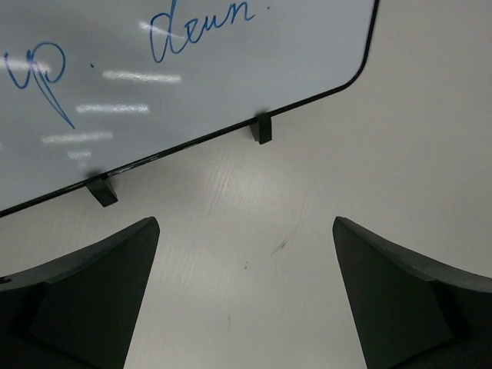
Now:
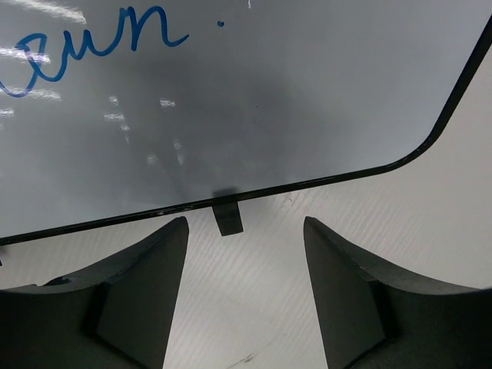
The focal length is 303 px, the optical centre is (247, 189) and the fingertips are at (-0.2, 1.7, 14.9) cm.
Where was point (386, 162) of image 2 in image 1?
[341, 83]
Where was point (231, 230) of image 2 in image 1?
[264, 139]
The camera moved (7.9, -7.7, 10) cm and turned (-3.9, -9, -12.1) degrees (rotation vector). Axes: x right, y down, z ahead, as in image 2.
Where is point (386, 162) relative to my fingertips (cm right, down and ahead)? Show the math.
Same point in image 1: (341, 83)
Lens distortion: small
With the camera's turn undone = (341, 83) rotated by (3.9, 9, 12.1) degrees = (424, 81)
Disparity in y = 81 - 162 = -81 px
Pixels from centre = 81 - 189 = -108 px
Depth = (focal length * move down - pixels from centre * move ahead) / disparity = (303 * (-7.7) - (-108) * 10) / (-81) = (-2333.1 - (-1080)) / (-81) = -1253.1 / (-81) = 15.5 cm
Right of the camera = (x - centre x) * depth / focal length = (386 - 247) * 15.5 / 303 = 7.1 cm
Down from the camera = (y - centre y) * depth / focal length = (162 - 189) * 15.5 / 303 = -1.4 cm
From the fingertips = (right, down, depth) - fingertips = (7.1, -1.4, 15.5) - (-0.2, 1.7, 14.9) = (7.3, -3.1, 0.6) cm
Would the fingertips close on that exact spot? no
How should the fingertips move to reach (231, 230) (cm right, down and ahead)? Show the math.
Same point in image 1: (264, 139)
Lens distortion: small
With the camera's turn undone = (264, 139) rotated by (3.9, 9, 12.1) degrees = (326, 126)
Disparity in y = 126 - 230 = -104 px
Pixels from centre = 126 - 189 = -63 px
Depth = (focal length * move down - pixels from centre * move ahead) / disparity = (303 * (-7.7) - (-63) * 10) / (-104) = (-2333.1 - (-630)) / (-104) = -1703.1 / (-104) = 16.4 cm
Right of the camera = (x - centre x) * depth / focal length = (231 - 247) * 16.4 / 303 = -0.9 cm
Down from the camera = (y - centre y) * depth / focal length = (230 - 189) * 16.4 / 303 = 2.2 cm
From the fingertips = (right, down, depth) - fingertips = (-0.9, 2.2, 16.4) - (-0.2, 1.7, 14.9) = (-0.7, 0.5, 1.5) cm
Would the fingertips close on that exact spot? maybe
